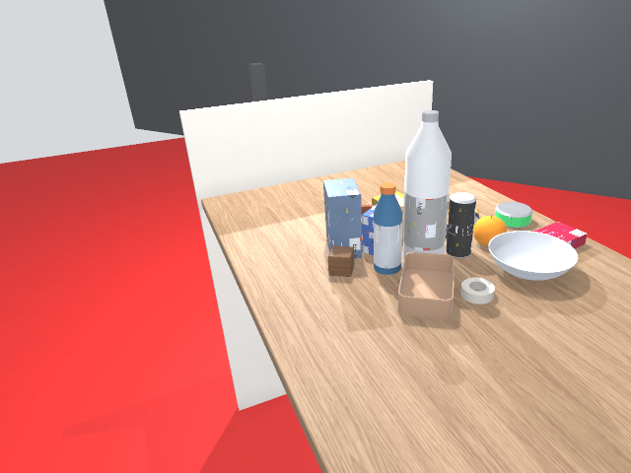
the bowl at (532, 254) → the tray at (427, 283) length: 25.2 cm
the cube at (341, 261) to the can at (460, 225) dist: 25.6 cm
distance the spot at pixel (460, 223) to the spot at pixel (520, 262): 15.0 cm
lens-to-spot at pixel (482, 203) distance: 122.6 cm
